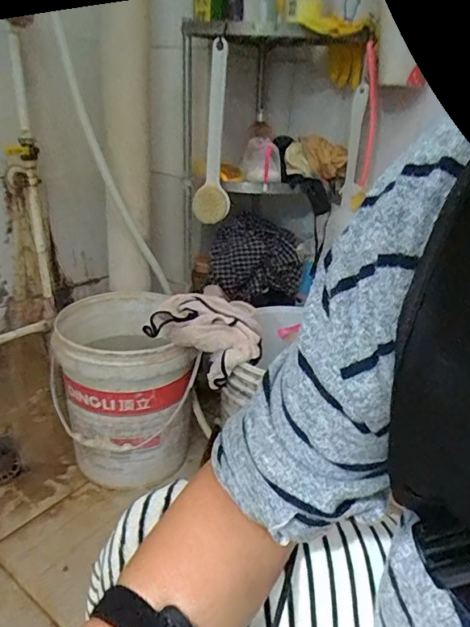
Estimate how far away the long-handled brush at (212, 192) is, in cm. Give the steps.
Edges: (214, 39), (214, 224)
Actual size parallel to the image plane ≈ 39.6 cm
Size in the image = 224 - 39 = 185 px
Focal length ≈ 480 px
Depth = focal length * actual size / size in the image = 480 * 39.6 / 185 = 102.7 cm
